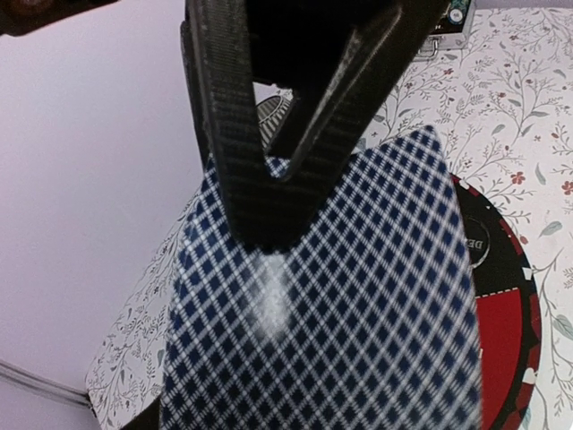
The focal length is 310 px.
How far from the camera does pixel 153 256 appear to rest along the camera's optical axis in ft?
1.988

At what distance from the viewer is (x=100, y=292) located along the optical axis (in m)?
0.534

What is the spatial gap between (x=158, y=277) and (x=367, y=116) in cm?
56.9

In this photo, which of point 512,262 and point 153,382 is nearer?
point 512,262

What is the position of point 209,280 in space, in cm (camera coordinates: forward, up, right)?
(6.0, -1.4, -1.5)

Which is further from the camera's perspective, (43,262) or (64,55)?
(43,262)

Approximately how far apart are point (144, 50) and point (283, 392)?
648 mm

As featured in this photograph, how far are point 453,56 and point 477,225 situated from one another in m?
0.349

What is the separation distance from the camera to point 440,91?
41.1 cm

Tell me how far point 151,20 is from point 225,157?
64.1cm

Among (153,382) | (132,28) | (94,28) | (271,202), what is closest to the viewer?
(271,202)

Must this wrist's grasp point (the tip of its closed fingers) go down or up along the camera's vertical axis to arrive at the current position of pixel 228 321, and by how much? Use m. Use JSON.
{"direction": "up", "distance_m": 0.030}

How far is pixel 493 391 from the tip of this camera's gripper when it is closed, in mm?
218

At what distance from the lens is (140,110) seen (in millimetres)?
537

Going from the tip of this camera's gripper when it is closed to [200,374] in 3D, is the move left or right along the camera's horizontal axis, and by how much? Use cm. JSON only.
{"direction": "left", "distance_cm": 1.7}

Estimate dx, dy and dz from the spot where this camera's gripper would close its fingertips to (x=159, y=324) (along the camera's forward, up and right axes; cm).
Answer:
(37.5, -14.3, -21.2)

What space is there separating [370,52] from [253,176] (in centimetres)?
4.1

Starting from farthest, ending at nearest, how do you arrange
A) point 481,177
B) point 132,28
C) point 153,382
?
point 132,28 → point 153,382 → point 481,177

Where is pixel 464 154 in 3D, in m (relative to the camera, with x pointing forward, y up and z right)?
(0.329, 0.070, 0.223)

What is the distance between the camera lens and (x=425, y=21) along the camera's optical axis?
6.1cm

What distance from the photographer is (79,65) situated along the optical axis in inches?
17.09

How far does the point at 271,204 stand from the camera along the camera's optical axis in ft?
0.217

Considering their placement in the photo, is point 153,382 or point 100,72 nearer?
point 153,382

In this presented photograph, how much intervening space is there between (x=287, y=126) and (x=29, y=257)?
58.2 centimetres

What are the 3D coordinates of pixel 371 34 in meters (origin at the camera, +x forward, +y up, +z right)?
(0.065, 0.044, 0.022)

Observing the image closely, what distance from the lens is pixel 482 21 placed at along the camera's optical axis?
44.8cm

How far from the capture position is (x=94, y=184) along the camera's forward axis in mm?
502
